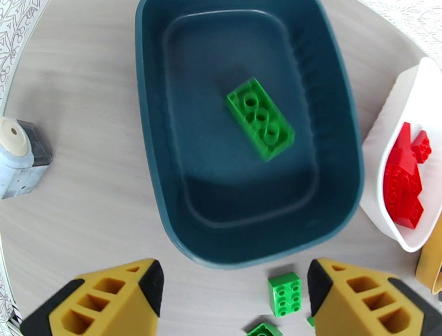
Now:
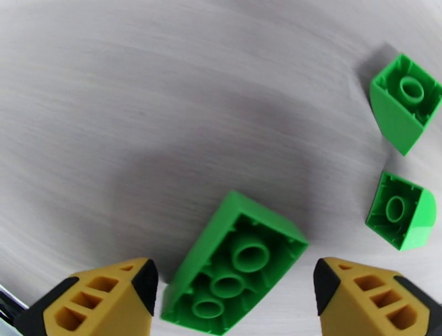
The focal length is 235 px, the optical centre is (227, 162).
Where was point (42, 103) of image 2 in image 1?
out of view
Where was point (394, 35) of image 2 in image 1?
[264, 310]
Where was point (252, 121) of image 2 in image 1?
out of view
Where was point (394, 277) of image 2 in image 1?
on the gripper
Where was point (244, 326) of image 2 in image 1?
out of view
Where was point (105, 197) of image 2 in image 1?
out of view
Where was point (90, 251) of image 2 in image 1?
out of view
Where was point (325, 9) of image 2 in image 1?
[223, 318]
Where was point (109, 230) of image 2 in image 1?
out of view
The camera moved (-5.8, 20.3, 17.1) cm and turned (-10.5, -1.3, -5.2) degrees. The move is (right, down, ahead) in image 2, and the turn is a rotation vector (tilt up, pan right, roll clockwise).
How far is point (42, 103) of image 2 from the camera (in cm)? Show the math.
Match in image 1: out of view, so can't triangulate
Depth by eye ≈ 7.2 cm
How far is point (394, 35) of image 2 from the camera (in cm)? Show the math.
Match in image 1: (264, 310)
Lens distortion: too large to triangulate
Depth by eye ≈ 8.6 cm
